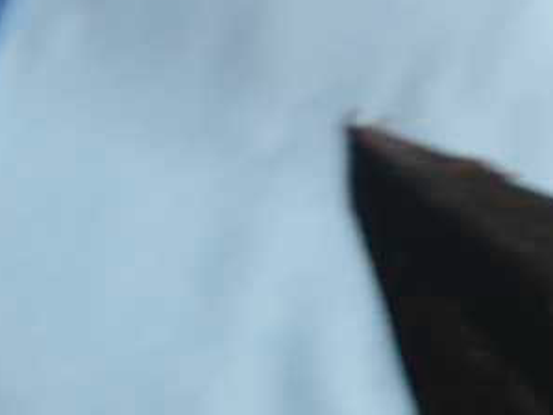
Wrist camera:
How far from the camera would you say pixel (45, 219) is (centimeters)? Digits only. 29.3
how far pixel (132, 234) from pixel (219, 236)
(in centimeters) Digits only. 2.2
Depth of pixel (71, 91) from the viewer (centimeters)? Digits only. 30.7
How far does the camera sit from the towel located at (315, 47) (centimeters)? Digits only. 32.1
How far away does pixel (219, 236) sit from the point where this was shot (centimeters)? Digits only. 29.8
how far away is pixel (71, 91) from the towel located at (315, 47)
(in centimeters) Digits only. 6.8
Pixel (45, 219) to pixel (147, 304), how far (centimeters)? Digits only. 3.4
